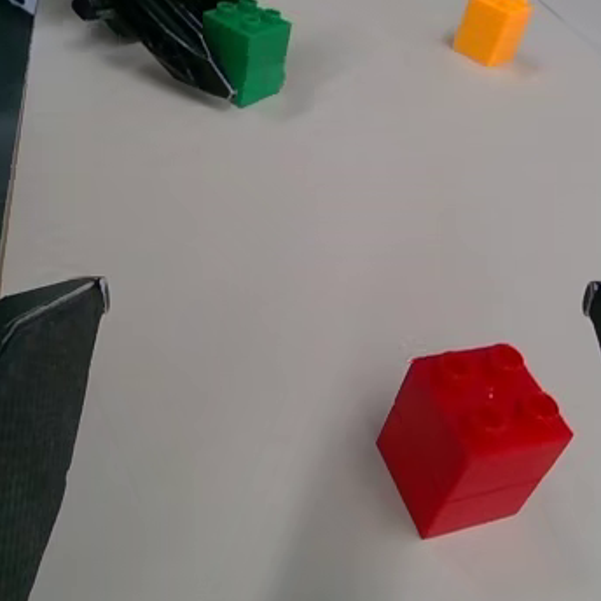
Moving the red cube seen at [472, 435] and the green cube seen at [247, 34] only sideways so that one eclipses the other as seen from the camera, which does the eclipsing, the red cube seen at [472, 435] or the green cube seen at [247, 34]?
the red cube
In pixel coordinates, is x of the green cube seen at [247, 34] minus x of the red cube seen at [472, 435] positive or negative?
negative
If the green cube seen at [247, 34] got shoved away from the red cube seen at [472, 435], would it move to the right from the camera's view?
no
